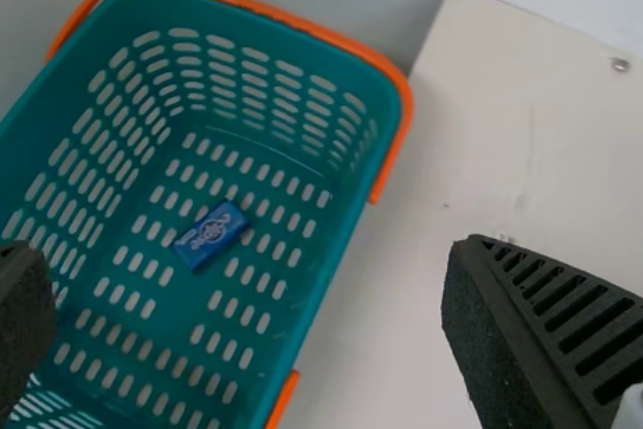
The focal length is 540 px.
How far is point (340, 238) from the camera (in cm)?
35.9
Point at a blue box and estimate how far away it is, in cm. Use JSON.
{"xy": [213, 233], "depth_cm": 54.8}
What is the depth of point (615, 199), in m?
0.437
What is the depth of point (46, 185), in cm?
44.8
